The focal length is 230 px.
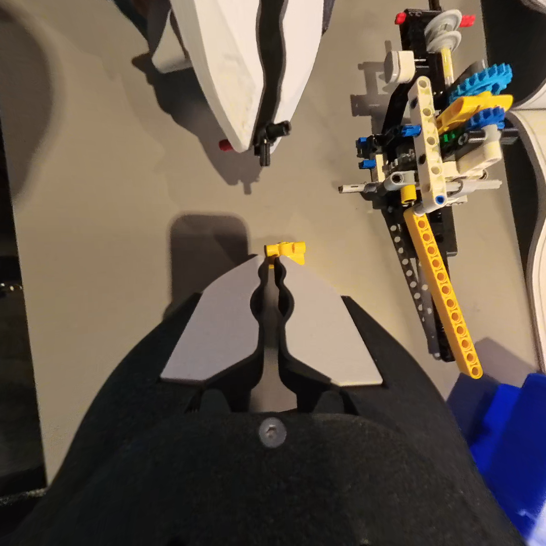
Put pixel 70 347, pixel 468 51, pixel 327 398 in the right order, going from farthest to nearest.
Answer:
pixel 468 51 → pixel 70 347 → pixel 327 398

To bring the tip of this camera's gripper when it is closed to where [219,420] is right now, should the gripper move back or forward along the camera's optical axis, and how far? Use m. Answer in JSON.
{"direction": "back", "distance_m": 0.093}

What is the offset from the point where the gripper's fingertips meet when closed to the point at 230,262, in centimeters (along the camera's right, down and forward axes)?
(-2.7, 0.2, 0.2)

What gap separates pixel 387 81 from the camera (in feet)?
0.41

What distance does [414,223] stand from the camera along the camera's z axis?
0.13 meters

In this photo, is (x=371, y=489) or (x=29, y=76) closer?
(x=371, y=489)

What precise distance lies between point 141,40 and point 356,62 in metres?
0.15

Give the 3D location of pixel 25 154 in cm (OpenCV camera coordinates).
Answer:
(-15.1, -7.2, 14.0)

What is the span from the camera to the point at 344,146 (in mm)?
159

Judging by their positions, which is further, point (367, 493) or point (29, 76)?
point (29, 76)

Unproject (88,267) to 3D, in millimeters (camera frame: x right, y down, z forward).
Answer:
(-112, -3, 139)

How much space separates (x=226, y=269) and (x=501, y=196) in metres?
0.20

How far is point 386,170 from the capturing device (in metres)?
0.15

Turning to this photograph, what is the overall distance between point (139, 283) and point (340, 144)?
0.16 metres

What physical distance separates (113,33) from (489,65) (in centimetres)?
26.8

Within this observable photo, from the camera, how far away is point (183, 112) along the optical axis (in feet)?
0.49

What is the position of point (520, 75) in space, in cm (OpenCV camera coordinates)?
(18.7, -15.0, 17.4)

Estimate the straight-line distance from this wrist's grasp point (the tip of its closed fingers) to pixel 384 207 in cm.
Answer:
8.6

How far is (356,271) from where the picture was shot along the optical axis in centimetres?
15.3

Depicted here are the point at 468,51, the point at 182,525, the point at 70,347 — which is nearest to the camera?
the point at 182,525

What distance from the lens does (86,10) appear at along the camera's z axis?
14.9 centimetres

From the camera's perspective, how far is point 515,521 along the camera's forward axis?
101 millimetres

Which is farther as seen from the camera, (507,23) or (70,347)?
(507,23)

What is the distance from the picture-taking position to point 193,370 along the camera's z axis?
6.6 centimetres

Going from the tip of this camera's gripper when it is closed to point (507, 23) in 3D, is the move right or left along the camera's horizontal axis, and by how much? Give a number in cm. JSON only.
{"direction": "right", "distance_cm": 18.0}

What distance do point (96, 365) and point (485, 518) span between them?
0.562 ft

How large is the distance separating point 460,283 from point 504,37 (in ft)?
0.63
